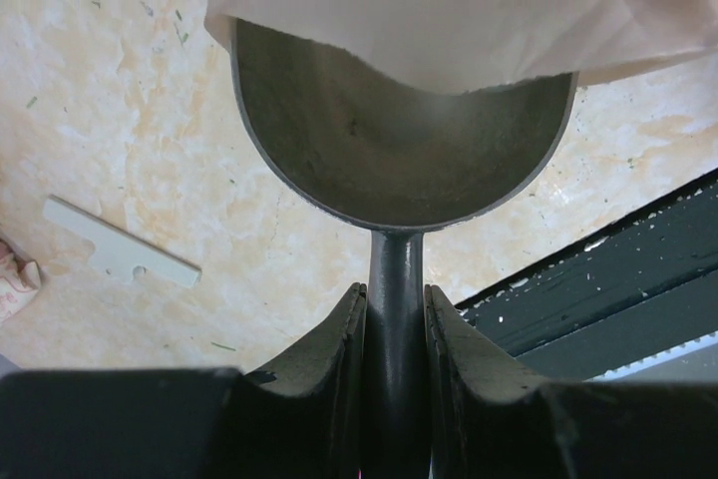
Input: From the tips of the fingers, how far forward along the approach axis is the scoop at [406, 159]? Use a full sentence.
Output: Along where the gripper points, the separation between its tips and the scoop at [406, 159] is 3.3 cm.
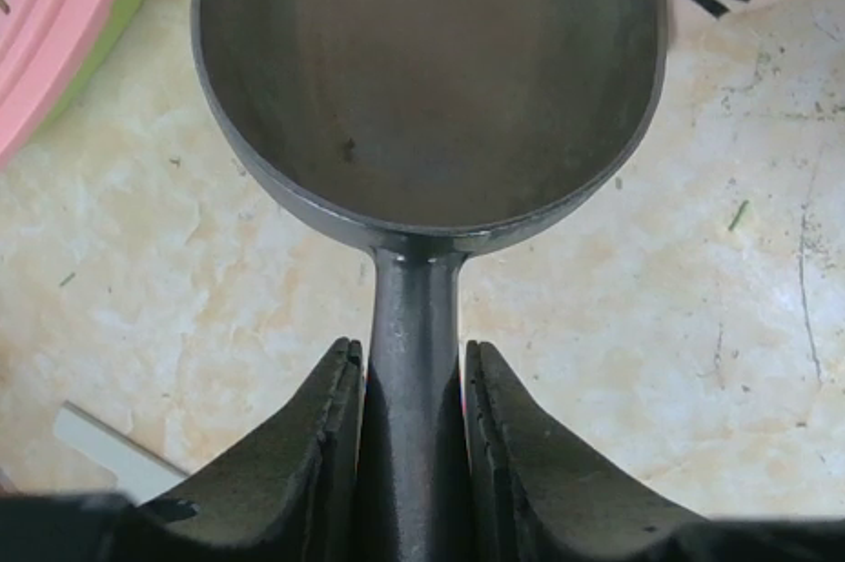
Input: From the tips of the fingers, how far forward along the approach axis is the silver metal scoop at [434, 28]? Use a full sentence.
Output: Along where the gripper points, the separation between its tips and the silver metal scoop at [434, 28] is 5.3 cm.
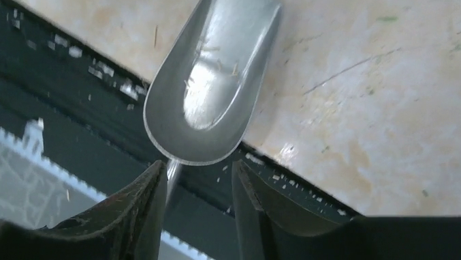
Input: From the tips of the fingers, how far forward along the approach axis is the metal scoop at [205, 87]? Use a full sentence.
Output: Along where the gripper points, the separation between its tips and the metal scoop at [205, 87] is 11.1 cm.
